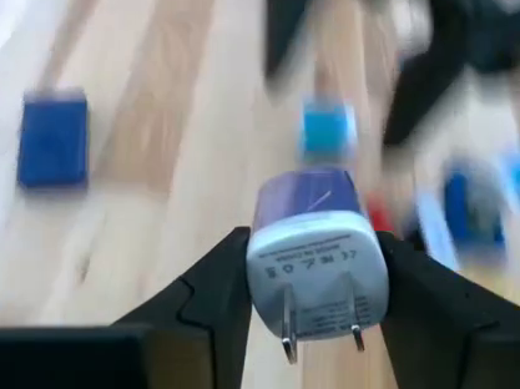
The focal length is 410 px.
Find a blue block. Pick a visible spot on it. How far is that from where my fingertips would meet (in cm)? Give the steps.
Where the fingertips would meet: at (315, 247), depth ≈ 10.9 cm
Blue block: at (54, 139), depth ≈ 23.2 cm
Forward = object depth - fingertip depth = 23.2 - 10.9 = 12.3 cm
Right of the fingertips ≈ -13.8 cm
Down from the fingertips ≈ -4.1 cm
Distance = √(forward² + right² + down²) = √(12.3² + (-13.8)² + (-4.1)²) = 18.9 cm
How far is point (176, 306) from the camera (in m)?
0.065
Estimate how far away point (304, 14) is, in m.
0.129
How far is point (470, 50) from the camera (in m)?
0.150
